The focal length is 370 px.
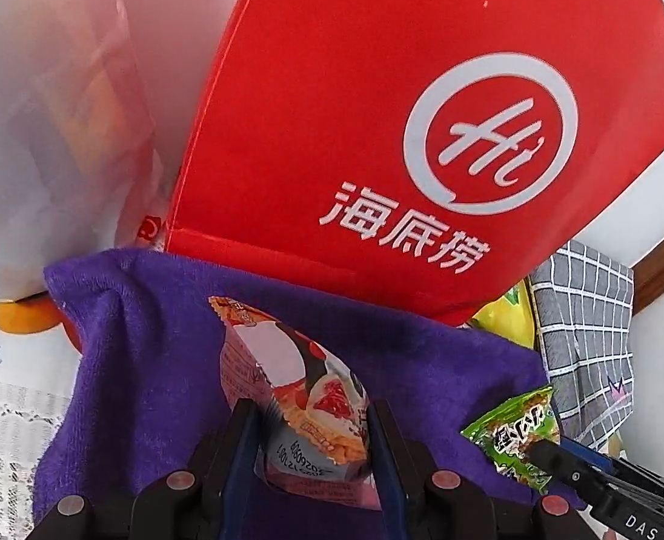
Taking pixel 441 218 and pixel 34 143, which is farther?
pixel 441 218

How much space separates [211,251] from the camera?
0.576 ft

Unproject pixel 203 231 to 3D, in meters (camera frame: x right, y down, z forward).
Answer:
(-0.060, -0.019, 0.168)

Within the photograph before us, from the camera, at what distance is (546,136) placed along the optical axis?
13.8cm

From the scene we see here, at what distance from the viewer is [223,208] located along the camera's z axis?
159 mm

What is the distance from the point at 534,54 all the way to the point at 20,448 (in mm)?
260

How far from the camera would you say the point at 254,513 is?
0.14 m

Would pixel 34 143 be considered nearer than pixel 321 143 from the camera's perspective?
Yes

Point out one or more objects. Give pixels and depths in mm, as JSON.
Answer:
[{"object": "purple cloth", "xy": [149, 379], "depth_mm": 154}, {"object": "red paper bag", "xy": [409, 106], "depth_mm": 127}, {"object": "pink snack packet", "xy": [300, 397], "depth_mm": 98}, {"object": "green packet", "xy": [515, 430], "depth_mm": 212}]

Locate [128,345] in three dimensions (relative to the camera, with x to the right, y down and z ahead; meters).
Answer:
(-0.090, 0.031, 0.144)

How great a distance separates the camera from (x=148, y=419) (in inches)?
5.66

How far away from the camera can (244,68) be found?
10.9 cm

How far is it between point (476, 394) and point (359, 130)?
0.711ft

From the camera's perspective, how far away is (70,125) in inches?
4.00

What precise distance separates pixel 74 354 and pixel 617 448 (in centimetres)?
60.9

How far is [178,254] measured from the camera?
0.563 feet

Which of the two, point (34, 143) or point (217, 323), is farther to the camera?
point (217, 323)

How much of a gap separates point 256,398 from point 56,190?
108mm
